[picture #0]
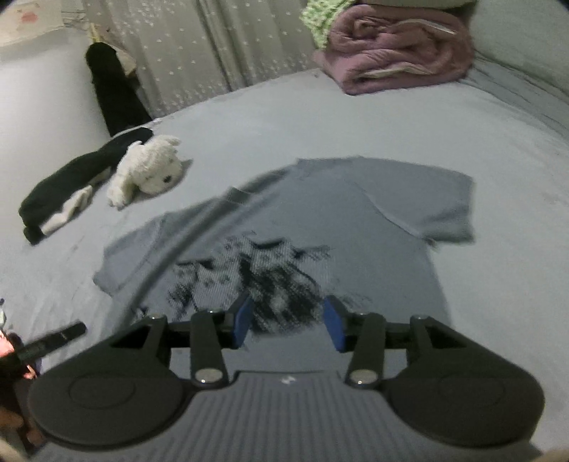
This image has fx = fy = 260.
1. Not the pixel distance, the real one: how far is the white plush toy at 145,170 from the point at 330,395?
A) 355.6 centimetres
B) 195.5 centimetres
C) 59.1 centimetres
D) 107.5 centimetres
C
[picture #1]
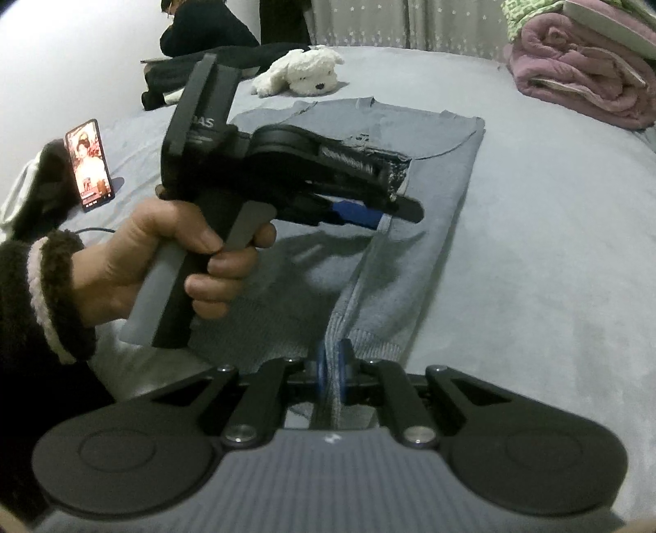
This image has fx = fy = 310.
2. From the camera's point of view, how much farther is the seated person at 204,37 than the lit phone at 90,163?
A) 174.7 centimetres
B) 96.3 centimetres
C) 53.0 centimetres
C
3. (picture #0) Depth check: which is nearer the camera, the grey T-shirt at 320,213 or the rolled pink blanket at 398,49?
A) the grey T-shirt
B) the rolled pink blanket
A
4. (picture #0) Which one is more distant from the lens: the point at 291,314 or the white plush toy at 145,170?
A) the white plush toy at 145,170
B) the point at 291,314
A
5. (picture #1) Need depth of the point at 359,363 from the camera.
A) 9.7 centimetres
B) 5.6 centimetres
A
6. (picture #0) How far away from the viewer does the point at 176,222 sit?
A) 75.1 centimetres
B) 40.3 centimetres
B
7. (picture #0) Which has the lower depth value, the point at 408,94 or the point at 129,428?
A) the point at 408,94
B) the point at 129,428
B
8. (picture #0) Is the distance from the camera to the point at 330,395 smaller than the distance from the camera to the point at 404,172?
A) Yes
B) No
A
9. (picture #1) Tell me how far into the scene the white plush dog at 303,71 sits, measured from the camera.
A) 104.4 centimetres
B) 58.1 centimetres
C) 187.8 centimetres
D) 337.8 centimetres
B
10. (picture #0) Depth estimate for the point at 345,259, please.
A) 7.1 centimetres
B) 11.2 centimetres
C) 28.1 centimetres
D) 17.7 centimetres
C
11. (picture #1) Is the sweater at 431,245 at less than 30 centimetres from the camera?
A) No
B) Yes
B
